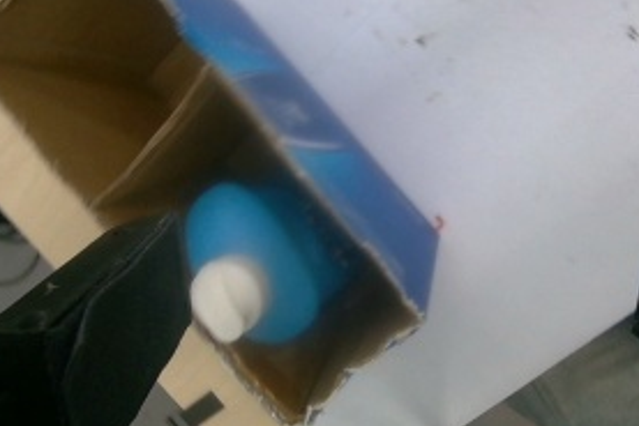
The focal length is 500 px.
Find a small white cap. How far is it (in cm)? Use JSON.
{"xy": [224, 300], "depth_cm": 20.1}
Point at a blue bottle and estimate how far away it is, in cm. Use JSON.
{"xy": [264, 261], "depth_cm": 22.3}
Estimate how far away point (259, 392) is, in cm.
25.4
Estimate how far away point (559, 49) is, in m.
0.351
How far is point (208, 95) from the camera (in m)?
0.256
